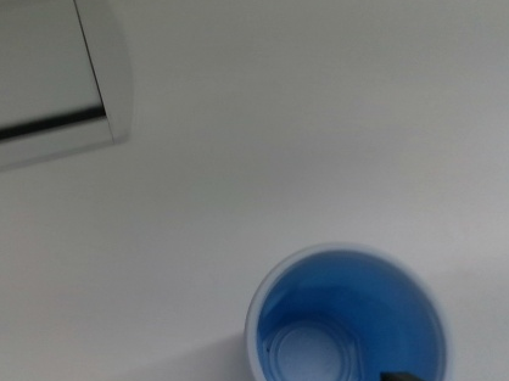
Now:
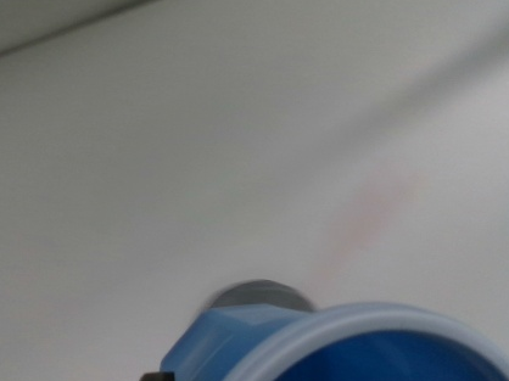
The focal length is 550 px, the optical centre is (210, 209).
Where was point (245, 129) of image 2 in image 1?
out of view
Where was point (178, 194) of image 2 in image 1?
out of view
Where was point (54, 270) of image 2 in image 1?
[485, 39]
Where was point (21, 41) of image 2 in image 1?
out of view
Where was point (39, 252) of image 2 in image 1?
[472, 16]
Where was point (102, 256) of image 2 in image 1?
out of view
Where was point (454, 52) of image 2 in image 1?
out of view
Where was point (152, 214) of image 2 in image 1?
out of view
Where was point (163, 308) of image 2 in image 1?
out of view
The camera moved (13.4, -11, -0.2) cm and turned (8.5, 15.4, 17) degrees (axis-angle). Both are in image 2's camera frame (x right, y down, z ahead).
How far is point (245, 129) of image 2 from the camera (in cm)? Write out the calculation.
Same point in image 1: out of view, so can't triangulate
Estimated depth ≈ 38.8 cm
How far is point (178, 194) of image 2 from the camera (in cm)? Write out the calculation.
Same point in image 1: out of view, so can't triangulate
Estimated depth ≈ 36.3 cm
